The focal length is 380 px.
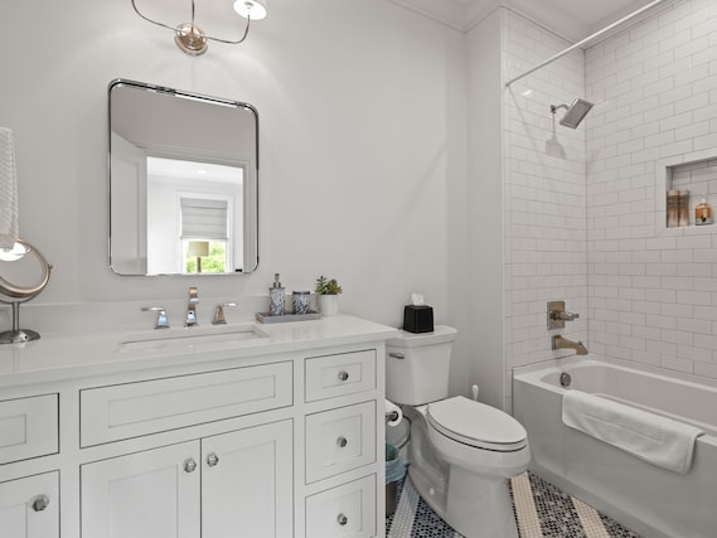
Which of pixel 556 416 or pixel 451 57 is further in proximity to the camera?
pixel 451 57

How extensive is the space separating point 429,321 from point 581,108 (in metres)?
1.58

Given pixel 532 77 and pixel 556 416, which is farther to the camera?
pixel 532 77

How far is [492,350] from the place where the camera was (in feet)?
7.48

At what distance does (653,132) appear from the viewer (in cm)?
228

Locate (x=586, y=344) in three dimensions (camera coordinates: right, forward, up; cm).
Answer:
(165, 265, -55)

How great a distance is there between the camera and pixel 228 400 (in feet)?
4.05

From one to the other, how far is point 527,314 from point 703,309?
949 millimetres

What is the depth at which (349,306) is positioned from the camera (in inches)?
81.7

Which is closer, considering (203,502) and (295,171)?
(203,502)

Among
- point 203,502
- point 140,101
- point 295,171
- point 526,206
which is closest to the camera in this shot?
point 203,502

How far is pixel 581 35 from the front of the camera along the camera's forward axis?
8.38ft

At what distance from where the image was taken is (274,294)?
180 centimetres

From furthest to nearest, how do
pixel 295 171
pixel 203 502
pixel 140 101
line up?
1. pixel 295 171
2. pixel 140 101
3. pixel 203 502

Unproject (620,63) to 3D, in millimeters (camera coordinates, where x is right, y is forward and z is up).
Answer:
(1765, 2462, 1381)

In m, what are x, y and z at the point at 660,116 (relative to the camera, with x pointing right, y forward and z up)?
(1.87, 2.25, 0.94)

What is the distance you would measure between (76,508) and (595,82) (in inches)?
138

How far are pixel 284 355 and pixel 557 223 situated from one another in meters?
2.07

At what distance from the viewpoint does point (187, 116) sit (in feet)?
5.60

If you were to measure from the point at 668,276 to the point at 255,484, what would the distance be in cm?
251

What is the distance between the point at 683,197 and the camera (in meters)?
2.17

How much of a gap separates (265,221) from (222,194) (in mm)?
225

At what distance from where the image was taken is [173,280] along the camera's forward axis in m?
1.69
